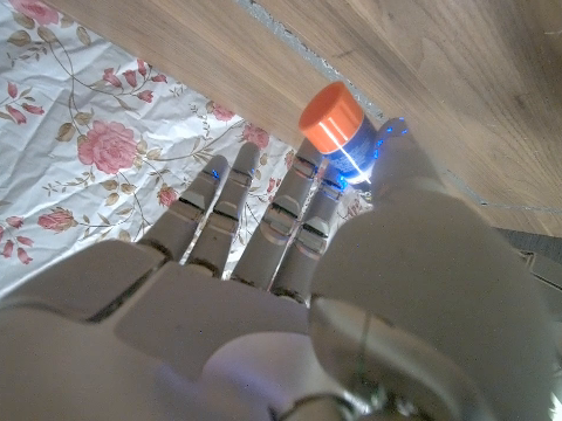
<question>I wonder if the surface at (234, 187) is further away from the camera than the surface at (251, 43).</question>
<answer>no</answer>
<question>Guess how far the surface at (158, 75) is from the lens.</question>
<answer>Somewhere near 0.435m.</answer>
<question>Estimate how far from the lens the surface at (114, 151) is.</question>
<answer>It's about 0.411m away.</answer>
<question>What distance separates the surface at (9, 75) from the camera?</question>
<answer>Looks like 0.335m.</answer>
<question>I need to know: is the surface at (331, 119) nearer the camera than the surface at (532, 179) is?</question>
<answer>yes</answer>
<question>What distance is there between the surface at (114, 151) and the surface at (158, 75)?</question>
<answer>~0.140m</answer>
